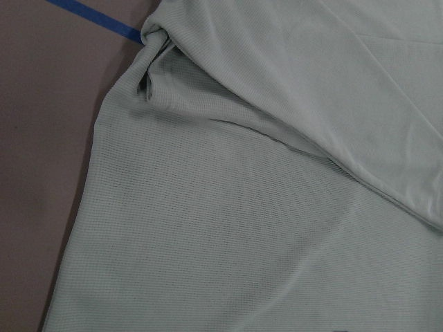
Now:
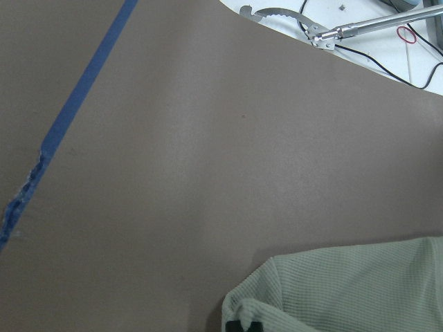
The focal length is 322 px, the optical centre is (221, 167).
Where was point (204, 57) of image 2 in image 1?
out of view
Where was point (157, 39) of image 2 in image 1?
out of view
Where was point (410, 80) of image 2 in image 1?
out of view
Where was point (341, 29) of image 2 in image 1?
out of view
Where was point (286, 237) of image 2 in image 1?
out of view
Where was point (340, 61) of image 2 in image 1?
out of view
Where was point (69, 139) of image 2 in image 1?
out of view
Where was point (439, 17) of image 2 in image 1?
out of view
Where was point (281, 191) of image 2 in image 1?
out of view
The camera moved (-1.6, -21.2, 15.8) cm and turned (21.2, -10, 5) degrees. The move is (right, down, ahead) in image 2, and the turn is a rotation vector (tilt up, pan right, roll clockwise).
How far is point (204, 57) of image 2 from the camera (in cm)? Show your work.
Match in image 1: out of view, so can't triangulate
Depth by eye ≈ 28.0 cm
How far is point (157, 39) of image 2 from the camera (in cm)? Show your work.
Match in image 1: out of view, so can't triangulate
Depth by eye ≈ 27.3 cm
